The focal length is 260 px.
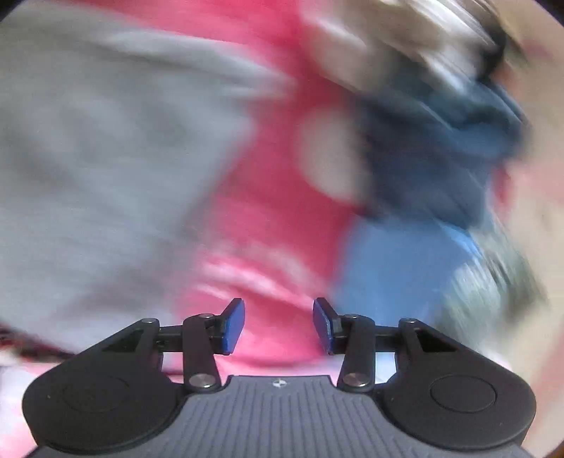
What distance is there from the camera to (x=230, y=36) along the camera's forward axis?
0.159 m

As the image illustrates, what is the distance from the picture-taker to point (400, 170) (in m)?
0.222

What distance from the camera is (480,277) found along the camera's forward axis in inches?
18.54

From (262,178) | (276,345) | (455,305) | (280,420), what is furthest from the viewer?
(455,305)

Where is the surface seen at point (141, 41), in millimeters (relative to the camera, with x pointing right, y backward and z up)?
(-99, -126, 142)

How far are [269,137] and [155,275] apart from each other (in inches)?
5.81

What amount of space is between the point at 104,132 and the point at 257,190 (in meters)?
0.132

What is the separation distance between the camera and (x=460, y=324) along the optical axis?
0.444 m

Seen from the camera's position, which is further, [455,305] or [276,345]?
[455,305]

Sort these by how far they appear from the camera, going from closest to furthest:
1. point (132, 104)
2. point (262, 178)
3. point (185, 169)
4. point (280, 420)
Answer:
point (280, 420)
point (132, 104)
point (185, 169)
point (262, 178)

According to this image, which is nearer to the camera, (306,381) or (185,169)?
(306,381)

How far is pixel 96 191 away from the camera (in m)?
0.150

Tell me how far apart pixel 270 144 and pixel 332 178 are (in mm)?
78

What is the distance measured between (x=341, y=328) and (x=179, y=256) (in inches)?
5.99

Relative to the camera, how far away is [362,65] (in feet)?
0.608

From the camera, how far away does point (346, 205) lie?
278 millimetres

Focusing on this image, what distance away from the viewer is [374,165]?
230 mm

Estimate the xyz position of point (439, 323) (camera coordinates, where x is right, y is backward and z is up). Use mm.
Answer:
(314, -442, -162)

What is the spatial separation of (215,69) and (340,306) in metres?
0.285

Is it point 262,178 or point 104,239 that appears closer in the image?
point 104,239

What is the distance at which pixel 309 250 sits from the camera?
0.892 ft

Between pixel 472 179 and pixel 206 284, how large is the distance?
31.1 centimetres

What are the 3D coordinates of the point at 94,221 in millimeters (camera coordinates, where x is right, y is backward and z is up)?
(-135, -156, 15)
